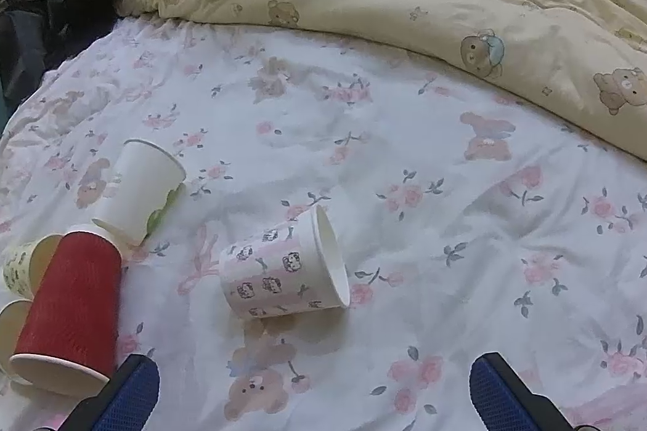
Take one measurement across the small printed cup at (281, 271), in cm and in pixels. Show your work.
True span ≈ 5.5 cm
Edge pixels: (268, 229), (295, 312)
Apparent span = √((295 - 268)² + (312 - 229)²) = 87 px
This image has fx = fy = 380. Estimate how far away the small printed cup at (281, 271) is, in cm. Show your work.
Depth = focal length · true span / apparent span = 380 · 5.5 / 87 = 24.0 cm
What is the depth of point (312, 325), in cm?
25.6
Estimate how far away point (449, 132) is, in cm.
31.6
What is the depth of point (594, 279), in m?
0.21
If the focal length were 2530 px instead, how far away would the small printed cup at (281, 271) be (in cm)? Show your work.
Depth = focal length · true span / apparent span = 2530 · 5.5 / 87 = 159.9 cm
